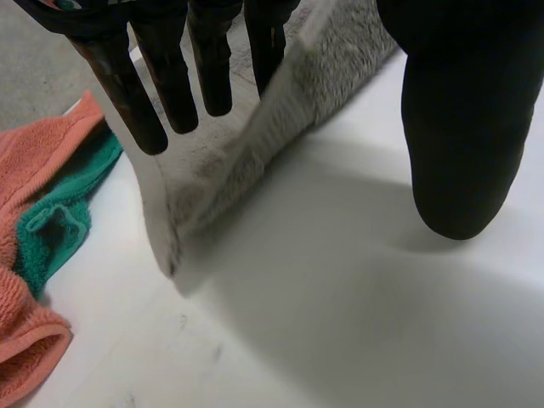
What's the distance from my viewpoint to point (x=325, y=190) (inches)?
~6.0 in
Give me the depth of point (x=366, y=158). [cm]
~15.3 cm
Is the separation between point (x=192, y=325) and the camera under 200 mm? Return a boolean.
true
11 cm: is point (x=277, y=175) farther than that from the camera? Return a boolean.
true
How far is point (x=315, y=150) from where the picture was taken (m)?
~0.167 m
